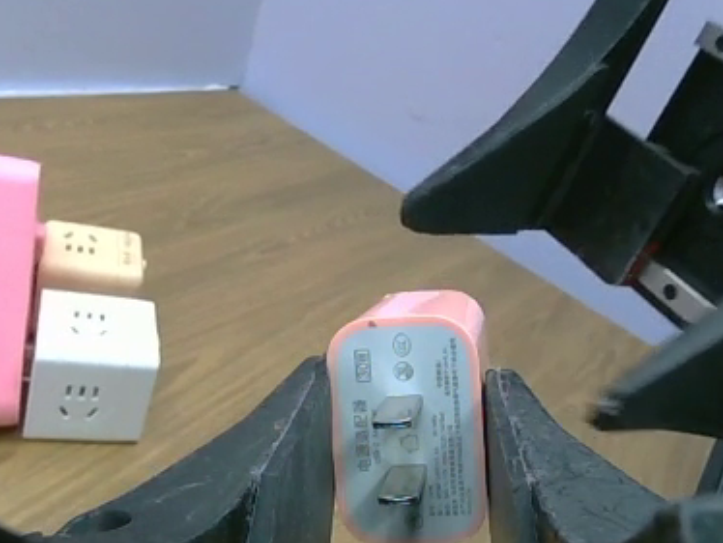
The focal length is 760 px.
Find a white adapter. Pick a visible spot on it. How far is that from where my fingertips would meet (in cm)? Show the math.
Where the fingertips would meet: pixel (414, 378), depth ≈ 14.9 cm
White adapter: pixel (97, 342), depth ≈ 38.6 cm
Ahead = object depth - fingertip depth = 38.6 - 14.9 = 23.7 cm
Right of the fingertips ≈ -17.2 cm
Down from the fingertips ≈ 0.8 cm
Straight-line distance = √(ahead² + right² + down²) = √(23.7² + (-17.2)² + 0.8²) = 29.3 cm
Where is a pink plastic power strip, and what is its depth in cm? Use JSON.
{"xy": [2, 188], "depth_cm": 36.7}
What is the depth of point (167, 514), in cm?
7.6
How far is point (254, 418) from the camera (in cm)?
11.1
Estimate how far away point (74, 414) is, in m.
0.390
